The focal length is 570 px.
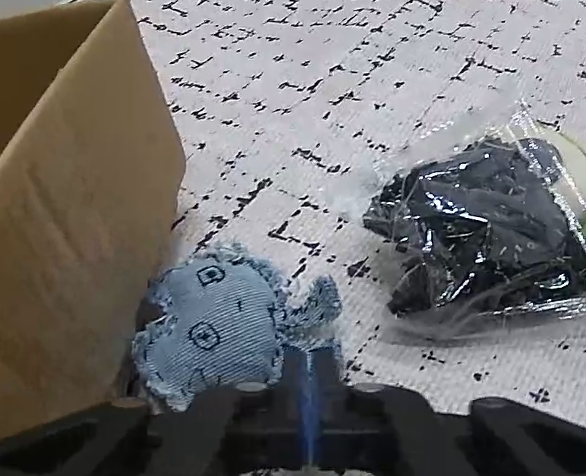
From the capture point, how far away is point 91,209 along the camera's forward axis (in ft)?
0.464

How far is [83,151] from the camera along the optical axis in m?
0.138

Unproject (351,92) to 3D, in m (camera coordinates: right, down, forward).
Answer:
(0.029, -0.073, 0.274)

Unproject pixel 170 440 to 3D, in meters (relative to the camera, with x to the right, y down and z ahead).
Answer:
(-0.019, 0.031, 0.082)

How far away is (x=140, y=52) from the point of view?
0.567ft

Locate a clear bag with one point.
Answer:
(482, 228)

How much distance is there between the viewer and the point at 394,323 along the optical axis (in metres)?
0.185

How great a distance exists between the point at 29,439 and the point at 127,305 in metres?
0.079

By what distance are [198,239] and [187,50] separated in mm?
158

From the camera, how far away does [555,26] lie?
309mm

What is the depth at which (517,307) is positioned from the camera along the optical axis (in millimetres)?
164

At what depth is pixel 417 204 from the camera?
0.575ft

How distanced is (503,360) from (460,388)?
1.7 cm

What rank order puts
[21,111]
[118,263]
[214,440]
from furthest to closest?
[21,111] → [118,263] → [214,440]

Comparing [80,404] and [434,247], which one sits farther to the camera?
[434,247]

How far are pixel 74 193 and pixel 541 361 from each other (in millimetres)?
144

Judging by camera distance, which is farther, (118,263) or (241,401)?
(118,263)

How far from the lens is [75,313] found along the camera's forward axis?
0.131 m
